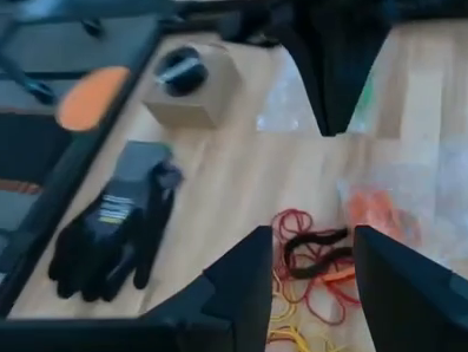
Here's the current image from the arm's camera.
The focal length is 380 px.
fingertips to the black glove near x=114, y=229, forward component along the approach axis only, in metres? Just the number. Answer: 0.343
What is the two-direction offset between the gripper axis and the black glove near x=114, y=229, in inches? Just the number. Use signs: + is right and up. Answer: [-9.0, -6.8]
